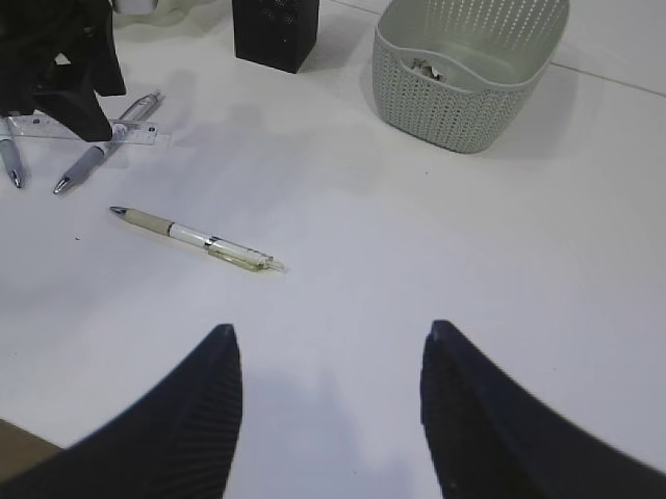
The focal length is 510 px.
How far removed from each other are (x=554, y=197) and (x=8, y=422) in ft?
1.505

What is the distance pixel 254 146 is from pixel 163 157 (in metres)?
0.082

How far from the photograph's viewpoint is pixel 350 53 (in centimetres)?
58.8

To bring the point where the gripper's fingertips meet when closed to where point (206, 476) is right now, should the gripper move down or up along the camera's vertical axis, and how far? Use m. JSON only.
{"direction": "down", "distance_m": 0.018}

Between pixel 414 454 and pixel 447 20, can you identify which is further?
pixel 447 20

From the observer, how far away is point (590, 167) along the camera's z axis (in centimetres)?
50.4

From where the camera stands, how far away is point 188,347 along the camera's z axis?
354mm

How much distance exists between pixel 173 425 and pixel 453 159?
0.451 metres

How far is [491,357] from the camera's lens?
0.370m

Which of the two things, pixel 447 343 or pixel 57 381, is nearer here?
pixel 447 343

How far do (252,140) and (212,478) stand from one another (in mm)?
416

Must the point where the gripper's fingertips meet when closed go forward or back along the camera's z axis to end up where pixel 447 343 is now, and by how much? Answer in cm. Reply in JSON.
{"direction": "back", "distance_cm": 1.8}

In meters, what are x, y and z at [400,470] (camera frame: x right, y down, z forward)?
(0.040, 0.149, 0.318)

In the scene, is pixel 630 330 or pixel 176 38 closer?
pixel 630 330

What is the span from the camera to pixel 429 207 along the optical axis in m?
0.453

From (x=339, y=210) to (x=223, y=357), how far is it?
1.136 ft

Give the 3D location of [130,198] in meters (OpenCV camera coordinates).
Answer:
(-0.171, -0.027, 0.430)

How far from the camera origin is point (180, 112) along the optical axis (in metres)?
0.502

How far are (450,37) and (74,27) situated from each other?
428 millimetres

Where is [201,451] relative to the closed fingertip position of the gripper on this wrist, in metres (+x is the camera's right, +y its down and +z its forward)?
(-0.021, 0.012, -0.034)

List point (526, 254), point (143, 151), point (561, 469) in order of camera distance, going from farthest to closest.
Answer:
1. point (143, 151)
2. point (526, 254)
3. point (561, 469)

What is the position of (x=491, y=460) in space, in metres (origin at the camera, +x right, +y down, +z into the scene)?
(0.023, 0.034, 0.076)

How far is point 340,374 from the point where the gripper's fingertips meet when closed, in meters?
0.242

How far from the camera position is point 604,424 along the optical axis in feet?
1.137

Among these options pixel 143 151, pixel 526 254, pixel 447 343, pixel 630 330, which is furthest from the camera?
pixel 143 151

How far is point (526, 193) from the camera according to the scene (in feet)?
1.558

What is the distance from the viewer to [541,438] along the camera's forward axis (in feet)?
0.239
